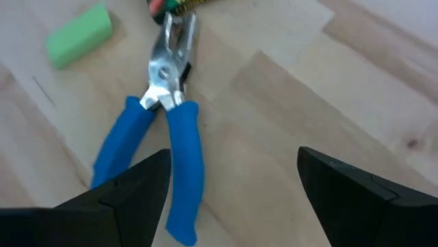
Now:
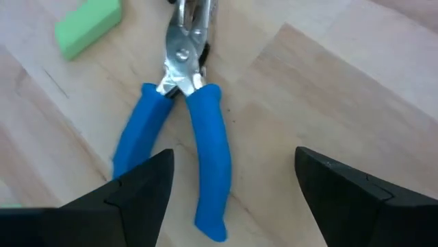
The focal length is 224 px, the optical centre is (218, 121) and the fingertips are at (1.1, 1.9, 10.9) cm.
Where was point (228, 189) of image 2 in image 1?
[201, 197]
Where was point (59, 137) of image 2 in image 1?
[42, 142]
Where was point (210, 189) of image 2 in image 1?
[182, 196]
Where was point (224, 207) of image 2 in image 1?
[195, 213]
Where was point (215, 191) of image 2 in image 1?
[187, 198]
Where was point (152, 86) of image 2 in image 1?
[136, 100]
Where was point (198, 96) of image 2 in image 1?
[178, 111]
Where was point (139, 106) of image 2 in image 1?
[122, 117]
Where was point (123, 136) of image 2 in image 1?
[106, 144]
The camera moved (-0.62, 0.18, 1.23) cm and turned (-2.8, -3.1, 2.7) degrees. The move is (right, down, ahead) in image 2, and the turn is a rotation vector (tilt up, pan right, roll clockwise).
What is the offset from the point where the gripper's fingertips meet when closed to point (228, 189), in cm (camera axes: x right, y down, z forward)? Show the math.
In image 1: (201, 197)
Lens distortion: small, but the parallax is too slight for a reliable depth
Depth ~ 11.3 cm
Right of the camera = (x - centre x) * depth / focal length = (228 - 218) * 11.3 / 224 = 0.5 cm
Down from the camera = (y - centre y) * depth / focal length = (189 - 121) * 11.3 / 224 = 3.4 cm
From the fingertips = (right, down, depth) - fingertips = (0.5, 3.4, 11.3) - (1.1, 1.9, 10.9) = (-0.6, 1.5, 0.4) cm
Would closing now pinch that exact spot? maybe
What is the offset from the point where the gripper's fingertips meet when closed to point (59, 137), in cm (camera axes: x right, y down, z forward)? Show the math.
In image 1: (42, 142)
Lens distortion: small
Without the rotation = (42, 142) rotated by (2.8, 3.1, -2.7) degrees = (62, 138)
Disparity in x = 62 - 59 = 3 px, too small to triangulate
Depth ~ 15.7 cm
Right of the camera ~ -11.3 cm
Down from the camera ~ 1.1 cm
From the fingertips = (right, down, depth) - fingertips = (-11.3, 1.1, 15.7) - (1.1, 1.9, 10.9) = (-12.4, -0.8, 4.8) cm
Would closing now pinch that exact spot? no
